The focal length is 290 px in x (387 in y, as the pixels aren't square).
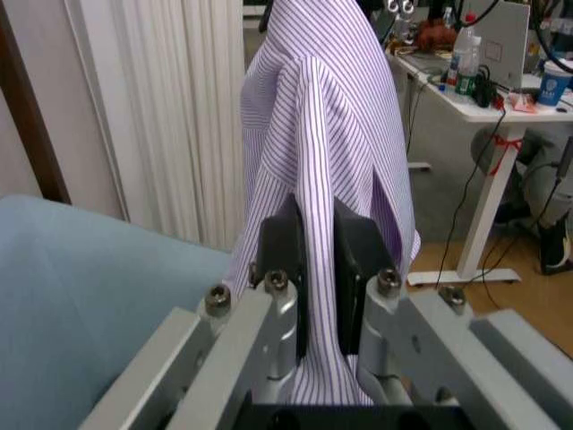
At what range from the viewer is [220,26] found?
0.948 metres

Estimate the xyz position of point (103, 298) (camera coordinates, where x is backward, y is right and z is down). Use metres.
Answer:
(-0.622, -0.391, 0.132)

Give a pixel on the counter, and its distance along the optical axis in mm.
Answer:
(483, 110), 1143 mm

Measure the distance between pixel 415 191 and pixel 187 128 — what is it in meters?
1.641

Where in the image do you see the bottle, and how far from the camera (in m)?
[466, 58], 1.222 m

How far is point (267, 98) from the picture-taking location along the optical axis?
0.568ft

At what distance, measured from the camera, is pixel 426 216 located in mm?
1861

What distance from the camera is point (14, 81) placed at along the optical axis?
54.8cm

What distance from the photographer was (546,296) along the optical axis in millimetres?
1424

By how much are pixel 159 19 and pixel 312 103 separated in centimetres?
96.0

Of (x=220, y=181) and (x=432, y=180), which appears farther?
(x=432, y=180)

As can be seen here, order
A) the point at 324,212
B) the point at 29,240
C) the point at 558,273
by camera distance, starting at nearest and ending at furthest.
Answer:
the point at 324,212 → the point at 29,240 → the point at 558,273

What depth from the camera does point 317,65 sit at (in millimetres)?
146

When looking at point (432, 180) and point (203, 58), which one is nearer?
point (203, 58)

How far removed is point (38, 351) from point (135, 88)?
0.671m

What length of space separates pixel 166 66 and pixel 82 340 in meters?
0.667

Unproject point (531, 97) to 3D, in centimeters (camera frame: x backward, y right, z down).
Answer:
(-120.9, 103.8, -37.7)

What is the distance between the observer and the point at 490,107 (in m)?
1.163

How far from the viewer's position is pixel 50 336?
0.578 m
